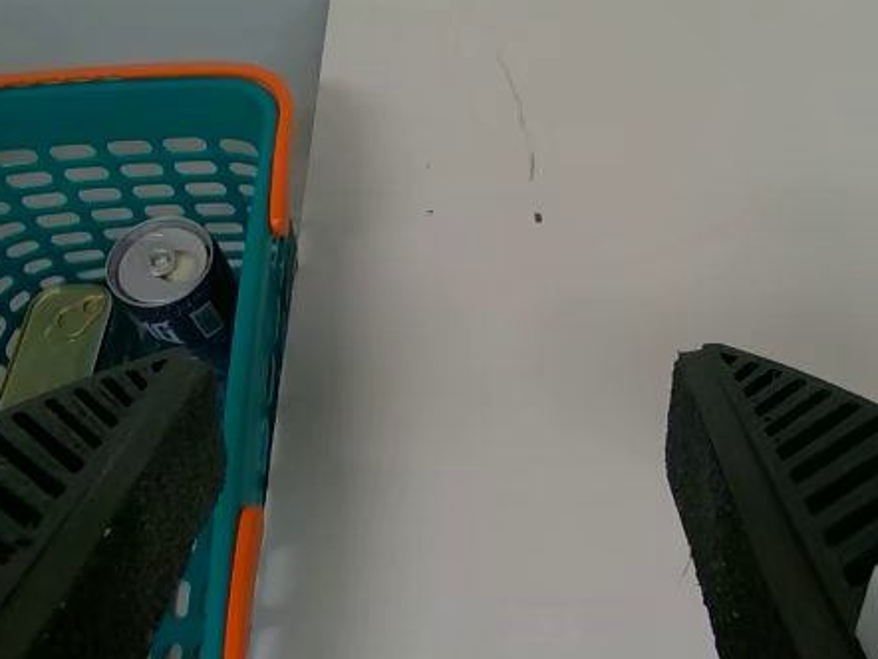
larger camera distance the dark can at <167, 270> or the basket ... basket
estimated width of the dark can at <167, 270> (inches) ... 2
